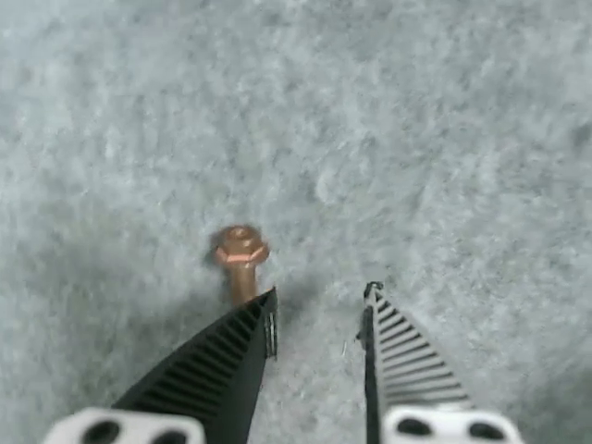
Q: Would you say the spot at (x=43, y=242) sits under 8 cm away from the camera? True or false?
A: false
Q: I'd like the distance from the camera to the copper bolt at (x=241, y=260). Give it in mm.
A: It's about 152 mm away.
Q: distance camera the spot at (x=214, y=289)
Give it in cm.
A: I'd estimate 16.8 cm.
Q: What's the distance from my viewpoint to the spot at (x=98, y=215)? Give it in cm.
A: Close to 16.1 cm.
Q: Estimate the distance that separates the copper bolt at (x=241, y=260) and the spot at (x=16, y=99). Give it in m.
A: 0.097 m or so.
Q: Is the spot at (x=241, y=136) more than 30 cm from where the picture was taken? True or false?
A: false
